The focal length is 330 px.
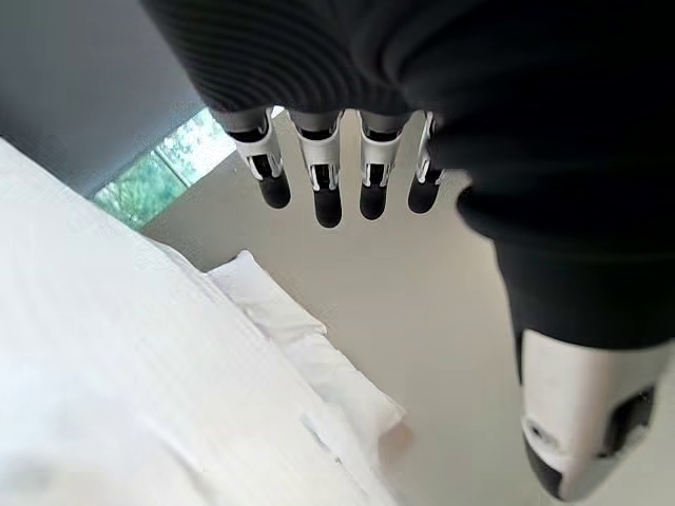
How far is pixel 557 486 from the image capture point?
81 millimetres

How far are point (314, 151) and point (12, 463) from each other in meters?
0.28

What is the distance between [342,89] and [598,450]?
0.10 meters

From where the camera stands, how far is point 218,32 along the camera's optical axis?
0.213 ft

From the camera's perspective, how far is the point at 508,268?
62mm

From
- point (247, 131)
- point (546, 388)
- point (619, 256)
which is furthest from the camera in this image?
point (247, 131)

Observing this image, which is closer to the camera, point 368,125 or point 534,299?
point 534,299

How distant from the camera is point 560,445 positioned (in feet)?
0.24

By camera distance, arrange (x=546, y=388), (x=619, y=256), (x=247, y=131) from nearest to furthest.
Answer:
(x=619, y=256), (x=546, y=388), (x=247, y=131)

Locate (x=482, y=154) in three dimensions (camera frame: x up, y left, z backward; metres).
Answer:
(0.019, -0.023, -0.054)

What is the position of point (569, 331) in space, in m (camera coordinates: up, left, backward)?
(-0.011, -0.041, -0.061)

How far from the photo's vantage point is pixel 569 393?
0.07 meters

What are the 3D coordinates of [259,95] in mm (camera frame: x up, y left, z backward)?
(43, 21, -81)

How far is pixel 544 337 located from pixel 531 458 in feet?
0.14

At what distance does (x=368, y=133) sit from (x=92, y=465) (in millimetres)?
277

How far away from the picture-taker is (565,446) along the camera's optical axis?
0.07 metres

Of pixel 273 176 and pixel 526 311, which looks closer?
pixel 526 311

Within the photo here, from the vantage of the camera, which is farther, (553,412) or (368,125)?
(368,125)

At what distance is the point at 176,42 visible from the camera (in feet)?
0.23

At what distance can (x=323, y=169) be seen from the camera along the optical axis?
159 millimetres

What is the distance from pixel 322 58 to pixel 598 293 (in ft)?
0.22

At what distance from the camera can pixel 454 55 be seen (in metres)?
0.05
